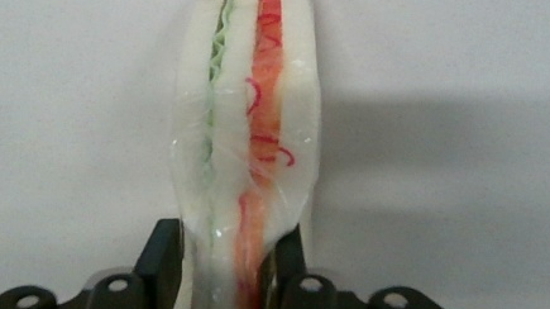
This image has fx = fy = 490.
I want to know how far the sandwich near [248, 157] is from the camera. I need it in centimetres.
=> 14.9 centimetres
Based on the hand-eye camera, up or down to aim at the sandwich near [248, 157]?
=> up
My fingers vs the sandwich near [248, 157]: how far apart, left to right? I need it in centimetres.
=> 0.7 centimetres right
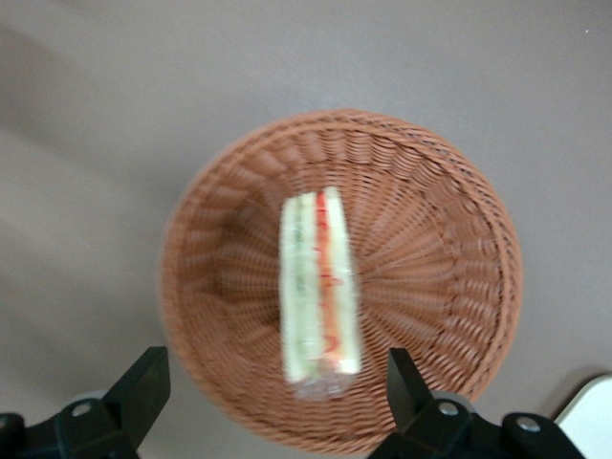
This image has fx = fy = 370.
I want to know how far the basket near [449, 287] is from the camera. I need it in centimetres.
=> 33.4 centimetres
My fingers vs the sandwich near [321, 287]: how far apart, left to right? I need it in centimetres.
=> 2.2 centimetres right
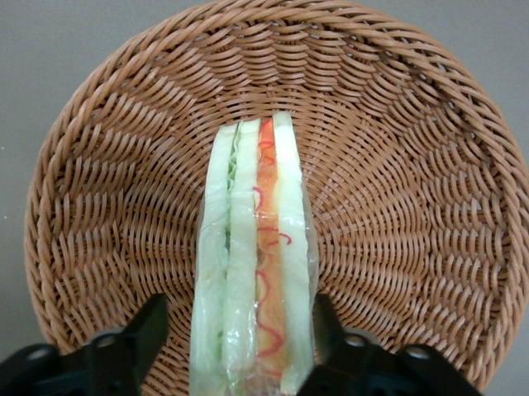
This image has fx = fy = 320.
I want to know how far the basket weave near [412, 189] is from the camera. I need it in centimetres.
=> 22.0 centimetres
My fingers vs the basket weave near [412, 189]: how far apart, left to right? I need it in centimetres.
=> 11.3 centimetres right
